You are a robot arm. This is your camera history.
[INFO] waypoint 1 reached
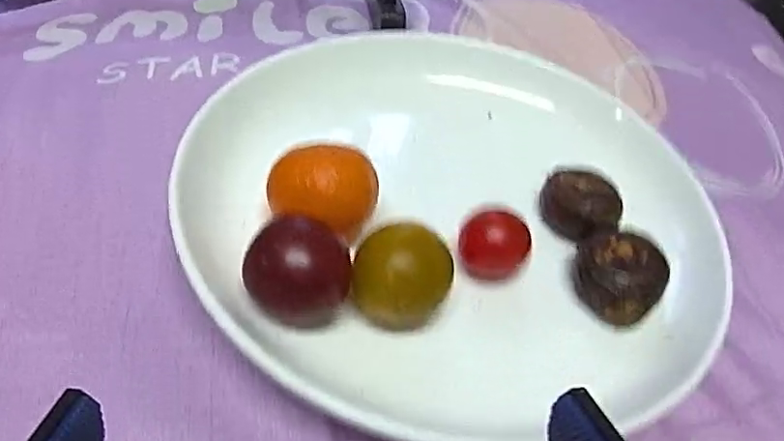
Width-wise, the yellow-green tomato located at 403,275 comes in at 3.7 cm.
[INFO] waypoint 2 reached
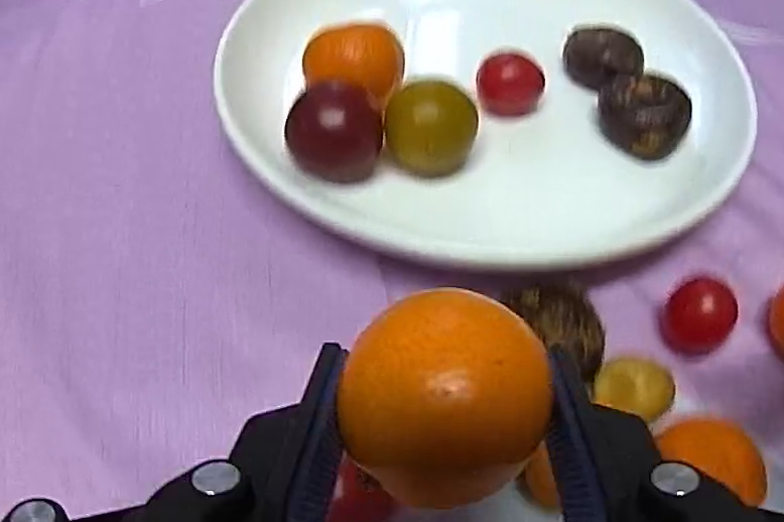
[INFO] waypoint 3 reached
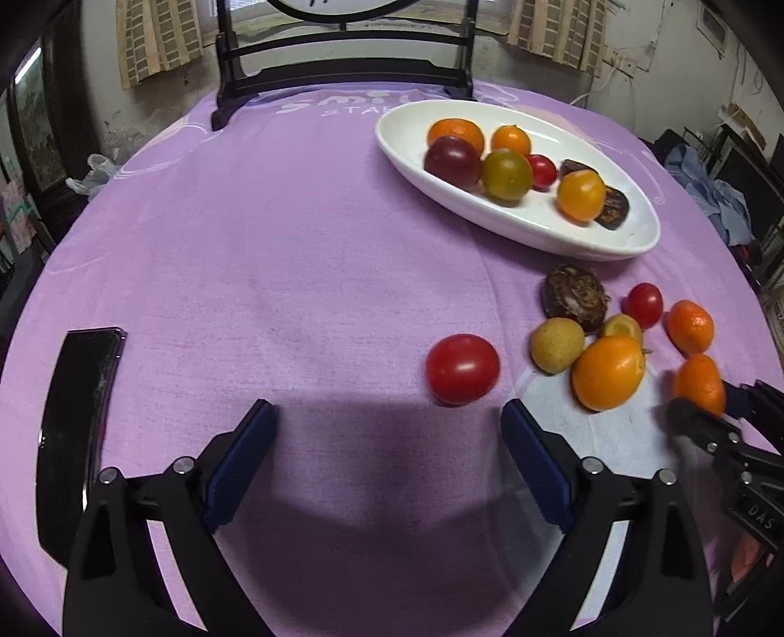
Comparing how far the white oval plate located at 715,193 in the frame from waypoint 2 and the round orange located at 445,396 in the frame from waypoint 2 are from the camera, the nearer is the round orange.
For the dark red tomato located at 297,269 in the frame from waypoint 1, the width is 3.9 cm.
